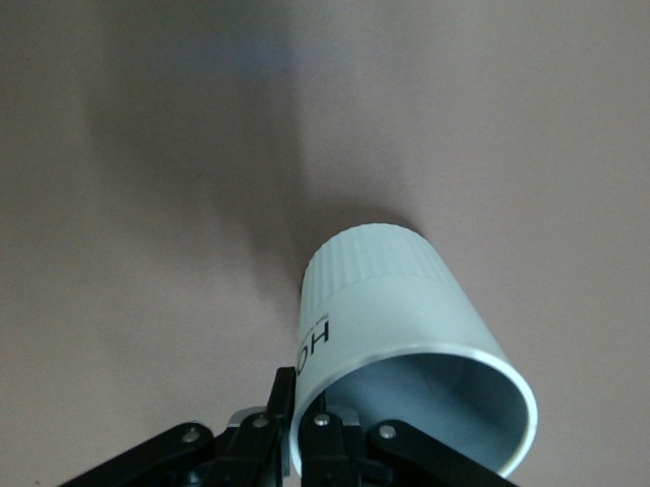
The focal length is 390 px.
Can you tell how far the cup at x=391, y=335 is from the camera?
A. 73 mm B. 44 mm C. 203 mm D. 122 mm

D

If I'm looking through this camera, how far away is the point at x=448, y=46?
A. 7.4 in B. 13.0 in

A

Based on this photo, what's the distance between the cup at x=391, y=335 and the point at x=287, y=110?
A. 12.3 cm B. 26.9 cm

A

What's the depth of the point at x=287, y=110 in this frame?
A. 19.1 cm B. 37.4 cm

A

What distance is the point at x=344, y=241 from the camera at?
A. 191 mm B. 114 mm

A

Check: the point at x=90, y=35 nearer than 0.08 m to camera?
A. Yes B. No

B

